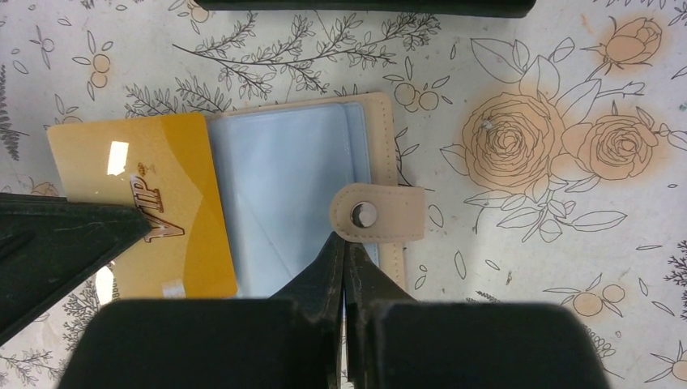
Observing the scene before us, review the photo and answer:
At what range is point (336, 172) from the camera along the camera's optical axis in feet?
0.49

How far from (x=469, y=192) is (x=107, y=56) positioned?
0.608 feet

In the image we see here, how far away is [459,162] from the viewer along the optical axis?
0.493ft

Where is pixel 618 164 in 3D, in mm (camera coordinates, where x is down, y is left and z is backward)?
(-14, -110, -140)

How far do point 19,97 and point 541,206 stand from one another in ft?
0.86

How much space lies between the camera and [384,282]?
9.1 cm

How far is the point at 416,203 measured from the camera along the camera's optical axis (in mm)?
146

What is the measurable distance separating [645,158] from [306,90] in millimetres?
142

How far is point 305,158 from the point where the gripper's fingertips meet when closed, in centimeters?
4.0

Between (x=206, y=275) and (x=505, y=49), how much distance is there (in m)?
0.16

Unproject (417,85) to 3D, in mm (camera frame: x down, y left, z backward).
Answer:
(-48, -30, -149)

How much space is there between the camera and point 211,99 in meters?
0.17

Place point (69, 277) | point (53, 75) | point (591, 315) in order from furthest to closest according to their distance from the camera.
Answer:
point (53, 75)
point (591, 315)
point (69, 277)

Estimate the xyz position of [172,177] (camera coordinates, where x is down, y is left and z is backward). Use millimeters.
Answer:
(-9, 73, -147)

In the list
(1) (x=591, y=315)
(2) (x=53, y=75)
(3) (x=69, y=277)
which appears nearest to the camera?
(3) (x=69, y=277)

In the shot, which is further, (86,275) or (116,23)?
(116,23)

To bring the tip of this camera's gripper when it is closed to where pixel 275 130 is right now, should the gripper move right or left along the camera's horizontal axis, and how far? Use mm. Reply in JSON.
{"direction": "left", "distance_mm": 31}

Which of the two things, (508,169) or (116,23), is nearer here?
(508,169)

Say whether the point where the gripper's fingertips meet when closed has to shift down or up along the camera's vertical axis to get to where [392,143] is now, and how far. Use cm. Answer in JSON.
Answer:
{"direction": "up", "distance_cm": 4.2}

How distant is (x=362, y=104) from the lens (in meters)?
0.15

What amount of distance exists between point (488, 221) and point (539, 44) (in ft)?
0.24

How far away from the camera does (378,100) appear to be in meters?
0.15

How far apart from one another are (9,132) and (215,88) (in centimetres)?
12.3

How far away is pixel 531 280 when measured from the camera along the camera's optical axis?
15.2cm

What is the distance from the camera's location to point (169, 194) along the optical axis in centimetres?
14.8

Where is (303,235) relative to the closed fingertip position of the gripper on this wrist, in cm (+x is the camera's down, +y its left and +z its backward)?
(-0.2, 1.9, -0.7)
